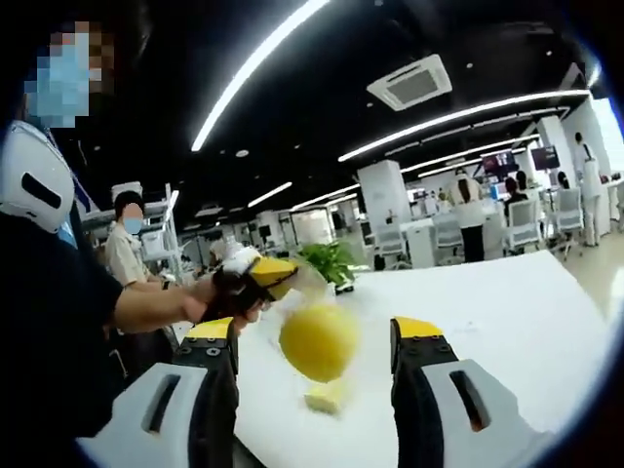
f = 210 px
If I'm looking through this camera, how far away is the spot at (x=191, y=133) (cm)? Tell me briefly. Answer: The spot at (x=191, y=133) is at a depth of 230.5 cm.
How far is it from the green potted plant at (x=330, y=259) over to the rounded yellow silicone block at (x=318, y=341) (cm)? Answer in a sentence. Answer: Measured in 3D, the distance from the green potted plant at (x=330, y=259) to the rounded yellow silicone block at (x=318, y=341) is 74.7 cm.
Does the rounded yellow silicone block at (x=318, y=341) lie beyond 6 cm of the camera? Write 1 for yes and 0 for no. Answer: 1
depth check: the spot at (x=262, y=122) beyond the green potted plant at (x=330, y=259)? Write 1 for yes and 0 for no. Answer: 1
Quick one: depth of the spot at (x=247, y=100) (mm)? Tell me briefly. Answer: The spot at (x=247, y=100) is at a depth of 2062 mm.
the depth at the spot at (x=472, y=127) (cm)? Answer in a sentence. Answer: The range from the camera to the spot at (x=472, y=127) is 340.2 cm.
